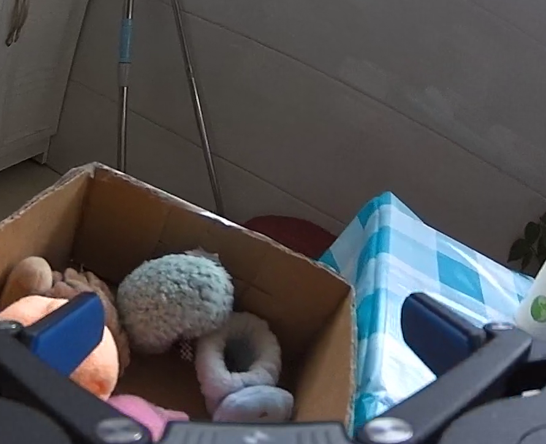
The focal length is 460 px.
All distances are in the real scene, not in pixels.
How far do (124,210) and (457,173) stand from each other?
82.0cm

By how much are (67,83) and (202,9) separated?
43.9 cm

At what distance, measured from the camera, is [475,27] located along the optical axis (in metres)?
0.82

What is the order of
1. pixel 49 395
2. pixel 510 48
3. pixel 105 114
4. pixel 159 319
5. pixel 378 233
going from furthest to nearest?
pixel 105 114, pixel 510 48, pixel 378 233, pixel 159 319, pixel 49 395

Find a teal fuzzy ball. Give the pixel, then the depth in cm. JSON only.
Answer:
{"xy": [174, 302], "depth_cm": 27.1}

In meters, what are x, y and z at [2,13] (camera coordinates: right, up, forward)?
(-0.552, 0.417, 0.739)

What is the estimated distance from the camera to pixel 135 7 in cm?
97.9

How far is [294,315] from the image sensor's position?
1.076 ft

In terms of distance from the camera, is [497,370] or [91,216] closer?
[497,370]

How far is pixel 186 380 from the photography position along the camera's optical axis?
0.30 m

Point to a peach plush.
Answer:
(101, 363)

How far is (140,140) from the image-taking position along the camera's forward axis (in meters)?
1.11

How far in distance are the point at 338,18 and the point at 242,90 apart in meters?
0.27

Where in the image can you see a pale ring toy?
[239,352]

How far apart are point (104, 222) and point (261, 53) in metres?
0.74

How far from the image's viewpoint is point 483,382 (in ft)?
0.24

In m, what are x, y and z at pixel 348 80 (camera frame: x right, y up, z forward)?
(0.165, 0.302, 0.937)

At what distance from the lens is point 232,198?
1.11 metres

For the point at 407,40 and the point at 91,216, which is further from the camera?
the point at 407,40

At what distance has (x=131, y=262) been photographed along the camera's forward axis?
0.34 meters
